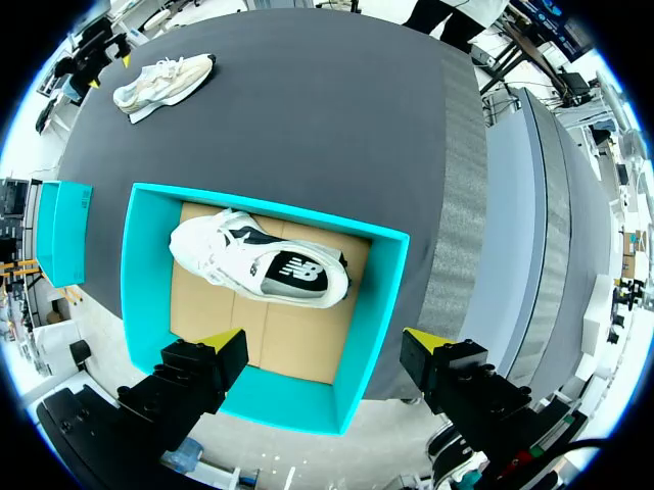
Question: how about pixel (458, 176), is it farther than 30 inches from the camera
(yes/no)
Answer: no

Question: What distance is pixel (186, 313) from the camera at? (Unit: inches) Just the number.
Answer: 13.7

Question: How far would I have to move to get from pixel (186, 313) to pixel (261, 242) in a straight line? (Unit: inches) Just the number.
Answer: 9.9

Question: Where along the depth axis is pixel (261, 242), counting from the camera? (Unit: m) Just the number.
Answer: 0.260

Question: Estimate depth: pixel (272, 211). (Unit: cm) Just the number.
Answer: 22.8

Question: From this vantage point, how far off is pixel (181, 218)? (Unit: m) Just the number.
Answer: 0.341

